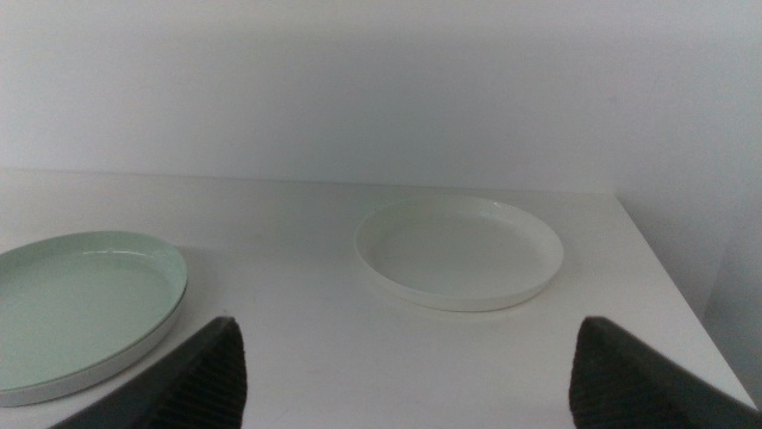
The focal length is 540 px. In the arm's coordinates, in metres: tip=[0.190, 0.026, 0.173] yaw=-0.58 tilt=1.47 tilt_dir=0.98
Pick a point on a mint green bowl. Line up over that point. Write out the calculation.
Mint green bowl: pixel (93, 284)
Spot straight below the gripper: below the picture
Error right in the picture: about -0.235 m
Error up in the picture: about 0.279 m
Picture right, in the arm's axes = (cos(yaw), sin(yaw)) = (cos(-0.58), sin(-0.58)) = (0.836, -0.548)
Picture up, in the arm's axes = (-sin(yaw), cos(yaw)) = (0.548, 0.836)
Move = error right * picture right + error up * picture up = -0.235 * (0.836, -0.548) + 0.279 * (0.548, 0.836) = (-0.044, 0.362) m
Target = tip + move = (0.190, 0.026) + (-0.044, 0.362) = (0.146, 0.388) m
Length of the move = sqrt((-0.044)^2 + 0.362^2) = 0.365 m
Lined up before the move (within 0.02 m)? 0.365 >= 0.02, so no
